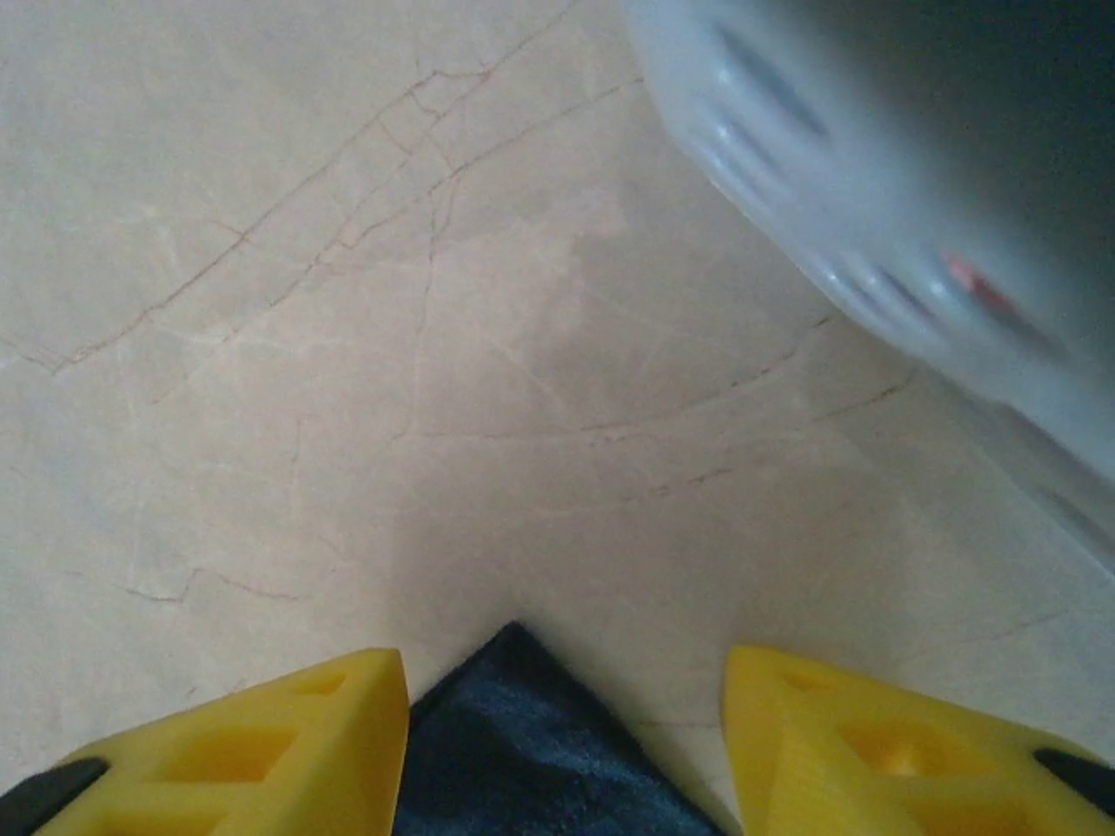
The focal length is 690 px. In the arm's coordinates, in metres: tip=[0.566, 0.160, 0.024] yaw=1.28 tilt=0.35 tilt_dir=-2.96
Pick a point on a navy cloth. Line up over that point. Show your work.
Navy cloth: at (516, 753)
Spot straight below the gripper: (564, 664)
Gap right in the picture ≈ -0.007 m
Gap up in the picture ≈ -0.014 m
Picture right, in the arm's axes = (cos(yaw), sin(yaw)) = (cos(1.28), sin(1.28)) = (0.287, 0.958)
Picture up, in the arm's axes = (-sin(yaw), cos(yaw)) = (-0.958, 0.287)
Move = gap right * picture right + gap up * picture up = -0.007 * (0.287, 0.958) + (-0.014) * (-0.958, 0.287) = (0.011, -0.011) m
Target = tip + move = (0.566, 0.160) + (0.011, -0.011) = (0.577, 0.149) m
Distance to move = sqrt(0.011^2 + (-0.011)^2) = 0.016 m
Lined up before the move (within 0.02 m)? 0.016 < 0.02, so yes
